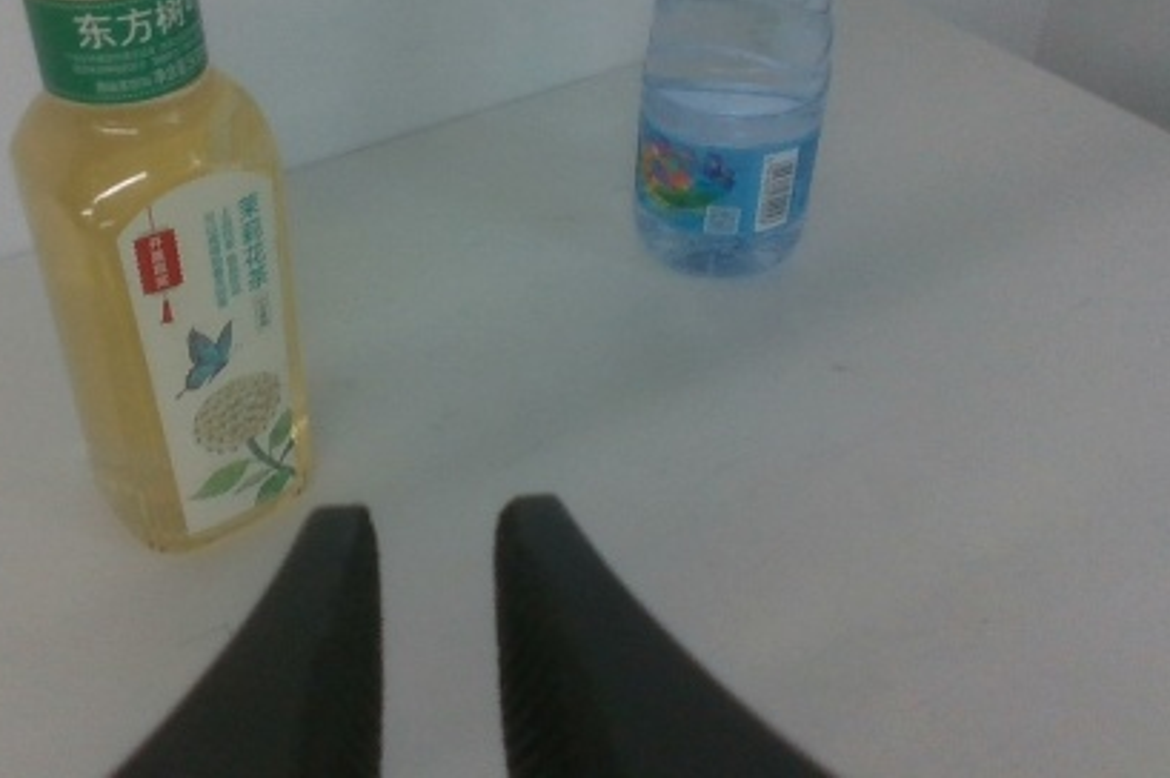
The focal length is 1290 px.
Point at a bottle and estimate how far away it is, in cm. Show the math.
Pixel: (144, 144)
Edge pixels: (23, 208), (272, 142)
Apparent size = √((272 - 23)² + (208 - 142)²) = 258 px
Physical size ≈ 6.6 cm
Distance = focal length · physical size / apparent size = 1290 · 6.6 / 258 = 33.0 cm
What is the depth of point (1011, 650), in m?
0.355
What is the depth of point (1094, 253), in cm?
50.5
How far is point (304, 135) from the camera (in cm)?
57.2
